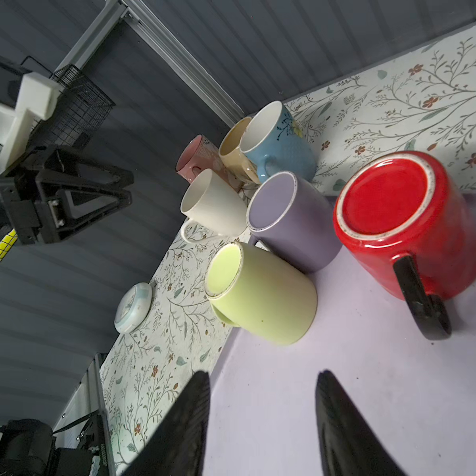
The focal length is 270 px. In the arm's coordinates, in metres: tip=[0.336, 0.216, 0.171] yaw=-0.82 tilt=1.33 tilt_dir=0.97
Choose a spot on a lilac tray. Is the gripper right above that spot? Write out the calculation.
Lilac tray: pixel (434, 394)
Where the gripper would land: (413, 443)
Offset right in the image ≈ 0.025 m
Offset up in the image ≈ 0.023 m
Image right, in the arm's axes = (cos(yaw), sin(yaw)) = (cos(-0.82), sin(-0.82)) = (0.682, -0.731)
Image up, in the arm's axes = (-sin(yaw), cos(yaw)) = (0.731, 0.682)
Move = offset right × image right + offset up × image up = 0.025 × (0.682, -0.731) + 0.023 × (0.731, 0.682) = (0.034, -0.003) m
Target = tip + move = (0.336, 0.216) + (0.034, -0.003) = (0.370, 0.213) m
Length of the move = √(0.034² + (-0.003)²) = 0.034 m
Lined up (within 0.02 m)? 0.034 ≥ 0.02, so no
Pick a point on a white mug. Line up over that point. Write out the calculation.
White mug: pixel (214, 207)
Where the gripper would land: (413, 443)
Offset right in the image ≈ -0.166 m
Offset up in the image ≈ 0.293 m
Image right, in the arm's axes = (cos(yaw), sin(yaw)) = (cos(-0.82), sin(-0.82)) = (0.682, -0.731)
Image up, in the arm's axes = (-sin(yaw), cos(yaw)) = (0.731, 0.682)
Move = offset right × image right + offset up × image up = -0.166 × (0.682, -0.731) + 0.293 × (0.731, 0.682) = (0.101, 0.321) m
Target = tip + move = (0.336, 0.216) + (0.101, 0.321) = (0.437, 0.537) m
Length of the move = √(0.101² + 0.321²) = 0.337 m
Lined up before the move (within 0.02 m)? 0.337 ≥ 0.02, so no
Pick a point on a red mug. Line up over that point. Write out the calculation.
Red mug: pixel (407, 229)
Where the gripper would land: (413, 443)
Offset right in the image ≈ 0.061 m (measured parallel to the ground, though from here the point appears left of the landing spot)
Offset up in the image ≈ 0.086 m
Image right, in the arm's axes = (cos(yaw), sin(yaw)) = (cos(-0.82), sin(-0.82)) = (0.682, -0.731)
Image up, in the arm's axes = (-sin(yaw), cos(yaw)) = (0.731, 0.682)
Move = offset right × image right + offset up × image up = 0.061 × (0.682, -0.731) + 0.086 × (0.731, 0.682) = (0.104, 0.014) m
Target = tip + move = (0.336, 0.216) + (0.104, 0.014) = (0.440, 0.230) m
Length of the move = √(0.104² + 0.014²) = 0.105 m
Lined up before the move (within 0.02 m)? 0.105 ≥ 0.02, so no
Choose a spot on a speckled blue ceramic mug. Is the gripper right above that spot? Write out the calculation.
Speckled blue ceramic mug: pixel (273, 142)
Where the gripper would land: (413, 443)
Offset right in the image ≈ -0.031 m
Offset up in the image ≈ 0.291 m
Image right, in the arm's axes = (cos(yaw), sin(yaw)) = (cos(-0.82), sin(-0.82)) = (0.682, -0.731)
Image up, in the arm's axes = (-sin(yaw), cos(yaw)) = (0.731, 0.682)
Move = offset right × image right + offset up × image up = -0.031 × (0.682, -0.731) + 0.291 × (0.731, 0.682) = (0.192, 0.221) m
Target = tip + move = (0.336, 0.216) + (0.192, 0.221) = (0.528, 0.437) m
Length of the move = √(0.192² + 0.221²) = 0.293 m
Lined up (within 0.02 m)? 0.293 ≥ 0.02, so no
